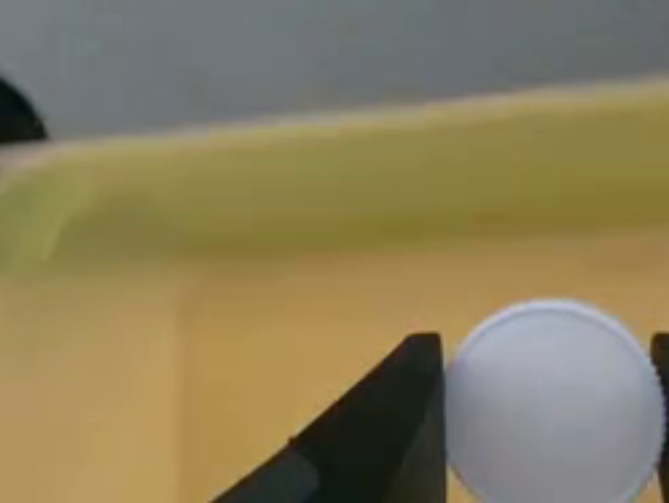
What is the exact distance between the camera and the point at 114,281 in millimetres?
200

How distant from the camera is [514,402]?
0.096 meters

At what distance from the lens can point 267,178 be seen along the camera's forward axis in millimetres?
167

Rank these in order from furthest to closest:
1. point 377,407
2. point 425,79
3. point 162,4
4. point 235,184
1. point 162,4
2. point 425,79
3. point 235,184
4. point 377,407

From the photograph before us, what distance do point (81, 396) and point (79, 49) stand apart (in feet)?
3.688

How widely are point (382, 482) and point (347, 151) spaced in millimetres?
93

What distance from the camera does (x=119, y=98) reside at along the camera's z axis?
1196 millimetres

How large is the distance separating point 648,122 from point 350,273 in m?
0.084

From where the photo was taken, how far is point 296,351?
20.5 centimetres

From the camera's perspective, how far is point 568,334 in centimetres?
9.6

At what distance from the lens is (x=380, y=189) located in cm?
17.3

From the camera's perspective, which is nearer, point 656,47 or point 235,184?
point 235,184

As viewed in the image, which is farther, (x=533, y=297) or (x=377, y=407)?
(x=533, y=297)

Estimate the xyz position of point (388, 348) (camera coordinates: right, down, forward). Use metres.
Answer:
(0.013, 0.022, 0.200)

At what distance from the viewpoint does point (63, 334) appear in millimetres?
182

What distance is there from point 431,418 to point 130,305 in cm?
13.1

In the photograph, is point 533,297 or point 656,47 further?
point 656,47

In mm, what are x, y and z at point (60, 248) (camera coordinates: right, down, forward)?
(-52, -1, 179)

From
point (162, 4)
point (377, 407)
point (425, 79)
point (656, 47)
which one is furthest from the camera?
point (162, 4)

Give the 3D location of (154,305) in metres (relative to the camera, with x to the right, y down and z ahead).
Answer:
(-0.041, 0.012, 0.211)

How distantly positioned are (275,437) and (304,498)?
0.454ft

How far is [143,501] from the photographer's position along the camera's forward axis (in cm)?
19.6

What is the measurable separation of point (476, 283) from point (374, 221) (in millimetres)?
28
